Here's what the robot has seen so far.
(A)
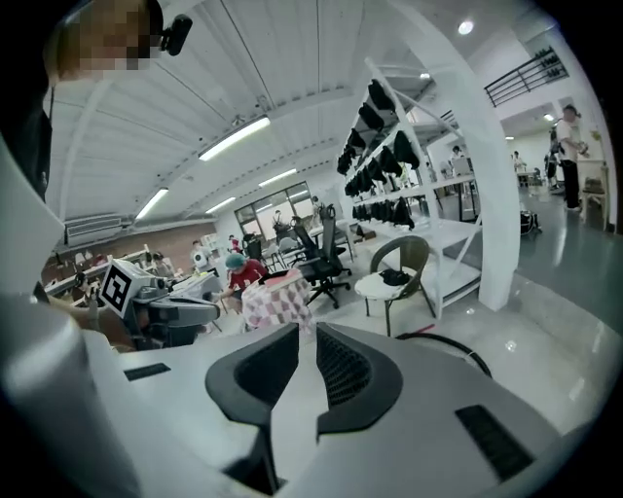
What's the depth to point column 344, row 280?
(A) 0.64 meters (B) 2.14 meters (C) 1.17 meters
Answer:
(B)
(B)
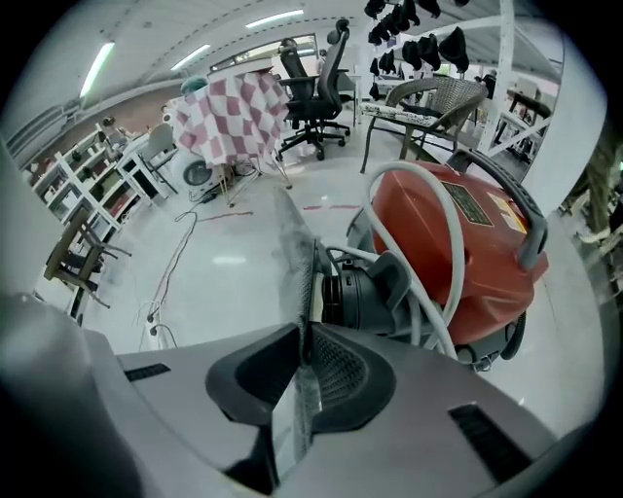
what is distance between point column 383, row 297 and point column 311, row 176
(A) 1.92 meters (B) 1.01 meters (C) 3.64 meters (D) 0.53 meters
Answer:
(B)
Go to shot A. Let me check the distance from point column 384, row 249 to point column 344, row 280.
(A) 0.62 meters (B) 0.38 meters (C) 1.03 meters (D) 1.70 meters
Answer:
(C)
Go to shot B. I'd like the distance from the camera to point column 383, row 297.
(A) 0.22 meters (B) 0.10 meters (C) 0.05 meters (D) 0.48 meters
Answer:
(B)
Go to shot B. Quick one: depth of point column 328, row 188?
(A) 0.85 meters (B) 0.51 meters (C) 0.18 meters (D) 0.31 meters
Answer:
(A)
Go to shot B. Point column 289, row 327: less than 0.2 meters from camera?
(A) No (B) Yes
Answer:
(B)
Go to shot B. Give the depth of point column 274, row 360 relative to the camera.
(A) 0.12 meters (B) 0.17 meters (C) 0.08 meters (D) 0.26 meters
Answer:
(C)
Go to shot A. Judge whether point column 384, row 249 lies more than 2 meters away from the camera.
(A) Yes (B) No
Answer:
(B)
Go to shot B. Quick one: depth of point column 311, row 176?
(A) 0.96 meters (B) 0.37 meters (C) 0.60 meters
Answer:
(A)
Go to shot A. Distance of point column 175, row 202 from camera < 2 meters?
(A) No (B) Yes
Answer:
(A)
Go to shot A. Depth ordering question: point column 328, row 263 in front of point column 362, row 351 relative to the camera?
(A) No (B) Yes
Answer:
(A)
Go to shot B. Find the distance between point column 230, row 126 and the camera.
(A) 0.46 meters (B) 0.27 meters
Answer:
(A)
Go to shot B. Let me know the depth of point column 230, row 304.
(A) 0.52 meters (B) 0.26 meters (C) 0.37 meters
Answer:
(A)
